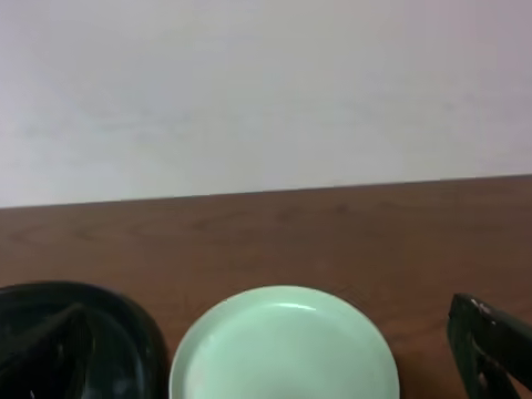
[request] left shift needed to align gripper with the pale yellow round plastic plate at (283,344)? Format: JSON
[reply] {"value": false}
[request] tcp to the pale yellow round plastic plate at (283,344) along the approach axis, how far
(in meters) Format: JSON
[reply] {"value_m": 0.181}
